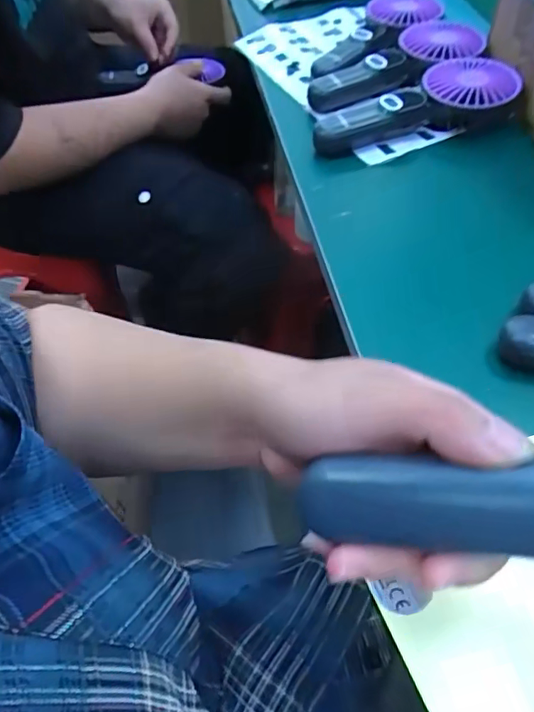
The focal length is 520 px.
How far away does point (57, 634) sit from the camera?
0.551 feet

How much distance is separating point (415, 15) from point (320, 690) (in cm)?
61.3

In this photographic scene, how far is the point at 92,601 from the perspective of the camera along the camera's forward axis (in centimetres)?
18.5

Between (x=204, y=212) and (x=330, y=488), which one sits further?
(x=204, y=212)

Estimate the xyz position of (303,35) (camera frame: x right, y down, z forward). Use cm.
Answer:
(4.1, -36.3, 59.0)

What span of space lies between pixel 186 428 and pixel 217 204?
519 millimetres

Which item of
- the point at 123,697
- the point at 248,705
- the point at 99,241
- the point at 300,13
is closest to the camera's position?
the point at 123,697

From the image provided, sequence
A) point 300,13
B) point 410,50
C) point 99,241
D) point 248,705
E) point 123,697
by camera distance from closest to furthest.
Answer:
point 123,697, point 248,705, point 410,50, point 300,13, point 99,241

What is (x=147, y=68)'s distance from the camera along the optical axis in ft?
2.49

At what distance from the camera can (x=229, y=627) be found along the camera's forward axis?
0.35m

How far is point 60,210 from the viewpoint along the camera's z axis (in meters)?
0.69

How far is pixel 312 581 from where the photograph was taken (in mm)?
395

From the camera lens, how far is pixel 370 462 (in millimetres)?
193

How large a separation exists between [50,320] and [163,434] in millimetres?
119

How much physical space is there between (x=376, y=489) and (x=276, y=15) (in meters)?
0.64

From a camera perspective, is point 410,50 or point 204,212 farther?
point 204,212

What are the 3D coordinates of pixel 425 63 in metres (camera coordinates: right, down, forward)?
(0.151, -0.278, 0.496)

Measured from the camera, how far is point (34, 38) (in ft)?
2.14

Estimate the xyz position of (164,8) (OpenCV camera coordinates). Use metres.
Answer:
(-0.139, -0.471, 0.705)

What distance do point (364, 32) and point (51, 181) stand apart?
0.42m

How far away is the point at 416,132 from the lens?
0.47 meters

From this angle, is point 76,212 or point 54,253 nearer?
point 76,212

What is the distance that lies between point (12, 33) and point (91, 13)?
0.20m
